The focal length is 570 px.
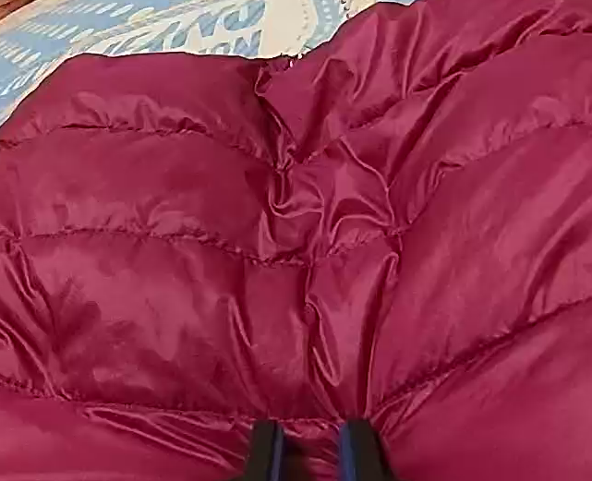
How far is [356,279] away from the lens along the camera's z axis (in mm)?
132

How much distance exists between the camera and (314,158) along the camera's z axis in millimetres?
167

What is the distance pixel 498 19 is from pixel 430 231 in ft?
0.269

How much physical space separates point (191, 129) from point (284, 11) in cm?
25.7

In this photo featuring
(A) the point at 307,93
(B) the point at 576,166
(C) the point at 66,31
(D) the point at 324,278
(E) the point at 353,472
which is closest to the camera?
(E) the point at 353,472

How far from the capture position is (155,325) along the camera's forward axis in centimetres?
12.8

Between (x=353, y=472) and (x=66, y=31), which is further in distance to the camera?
(x=66, y=31)

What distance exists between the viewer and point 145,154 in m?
0.166

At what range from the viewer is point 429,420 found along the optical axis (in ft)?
0.348

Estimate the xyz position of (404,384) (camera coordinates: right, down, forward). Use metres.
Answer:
(0.023, 0.030, 0.115)

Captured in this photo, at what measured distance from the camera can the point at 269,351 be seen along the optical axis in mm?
126

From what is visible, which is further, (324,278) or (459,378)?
(324,278)

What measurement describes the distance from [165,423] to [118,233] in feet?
0.174

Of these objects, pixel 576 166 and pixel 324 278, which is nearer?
pixel 576 166

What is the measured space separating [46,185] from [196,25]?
30.7 centimetres

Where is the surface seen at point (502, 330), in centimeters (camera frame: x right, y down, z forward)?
(4.1, 1.7, 10.7)

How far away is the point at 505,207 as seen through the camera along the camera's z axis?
11.7 centimetres

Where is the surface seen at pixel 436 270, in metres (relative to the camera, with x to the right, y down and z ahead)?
(0.030, 0.006, 0.121)

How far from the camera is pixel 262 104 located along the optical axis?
0.620ft

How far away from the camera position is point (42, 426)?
4.56 inches

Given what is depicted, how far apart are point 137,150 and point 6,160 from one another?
5.5 cm

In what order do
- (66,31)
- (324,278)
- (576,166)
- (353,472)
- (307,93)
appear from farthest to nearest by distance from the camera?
(66,31) > (307,93) > (324,278) > (576,166) > (353,472)

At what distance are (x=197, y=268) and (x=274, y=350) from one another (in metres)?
0.028
